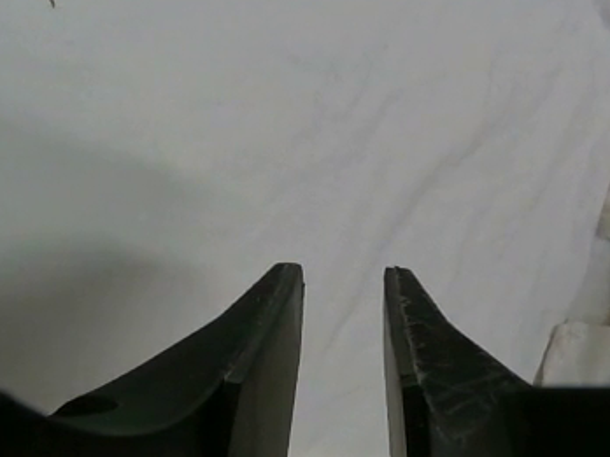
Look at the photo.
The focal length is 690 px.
<question>Where along the depth axis is the spot at column 365, row 223, counting from the camera in mm? Roughly is fine. Just the number.</question>
<answer>247</answer>
<question>Where along the depth axis is the spot at column 598, row 35, counting from the camera in mm? Roughly is fine. Just the number.</question>
<answer>325</answer>
<question>Where along the depth axis is the spot at column 260, row 228, counting from the camera in mm? Roughly is fine. Just the number.</question>
<answer>217</answer>
<question>Where along the depth axis is the spot at column 575, row 23, counting from the camera in mm? Roughly is fine. Just the number.</question>
<answer>308</answer>
<question>Where along the depth axis is the spot at column 603, row 63, counting from the camera in mm? Roughly is fine. Just the number.</question>
<answer>334</answer>
<question>Where along the depth axis is the spot at column 127, row 256, counting from the camera in mm? Roughly is fine. Just the number.</question>
<answer>189</answer>
<question>Between the spot at column 127, row 256 and the spot at column 218, row 51, what's the distance in mm? Roughly is fine. Just the number.</question>
<answer>61</answer>
